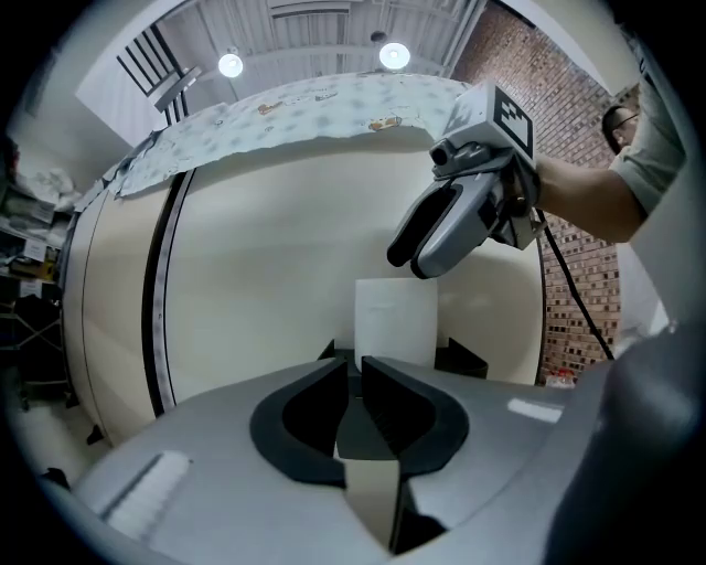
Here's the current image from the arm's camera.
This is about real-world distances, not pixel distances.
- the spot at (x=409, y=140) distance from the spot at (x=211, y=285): 50.7 cm.
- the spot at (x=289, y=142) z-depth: 26.8 cm.
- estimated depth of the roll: 15.3 cm.
